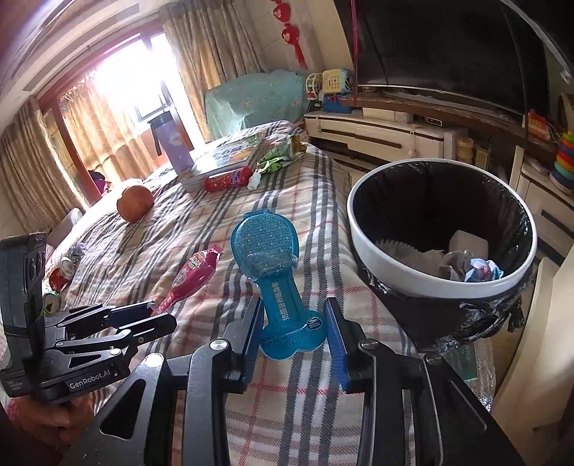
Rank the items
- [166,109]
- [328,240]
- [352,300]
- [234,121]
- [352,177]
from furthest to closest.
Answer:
[166,109]
[234,121]
[352,177]
[328,240]
[352,300]

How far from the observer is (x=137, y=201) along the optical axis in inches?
15.86

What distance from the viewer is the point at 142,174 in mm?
2942

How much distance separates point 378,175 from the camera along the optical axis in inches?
9.44

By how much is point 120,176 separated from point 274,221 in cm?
401.9

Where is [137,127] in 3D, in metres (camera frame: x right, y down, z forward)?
(-2.528, -1.963, 2.570)

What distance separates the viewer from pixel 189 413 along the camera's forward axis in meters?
0.043

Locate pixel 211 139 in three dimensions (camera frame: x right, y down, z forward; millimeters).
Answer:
(-910, -1205, 2173)

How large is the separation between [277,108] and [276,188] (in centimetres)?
156.7

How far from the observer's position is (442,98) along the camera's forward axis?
72.2 cm

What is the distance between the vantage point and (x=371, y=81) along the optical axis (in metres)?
1.062

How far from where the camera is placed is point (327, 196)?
25.5 cm

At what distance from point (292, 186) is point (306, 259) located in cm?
13.9

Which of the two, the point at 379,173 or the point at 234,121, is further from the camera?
the point at 234,121

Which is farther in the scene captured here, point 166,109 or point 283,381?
point 166,109

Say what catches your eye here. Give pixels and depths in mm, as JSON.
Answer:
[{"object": "pink wrapper", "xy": [194, 276], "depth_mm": 170}, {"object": "bin", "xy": [362, 247], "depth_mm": 168}, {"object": "matching blue wrapper", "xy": [267, 251], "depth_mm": 133}]

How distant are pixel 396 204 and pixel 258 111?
5.334ft

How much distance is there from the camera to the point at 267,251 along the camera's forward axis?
0.133 meters
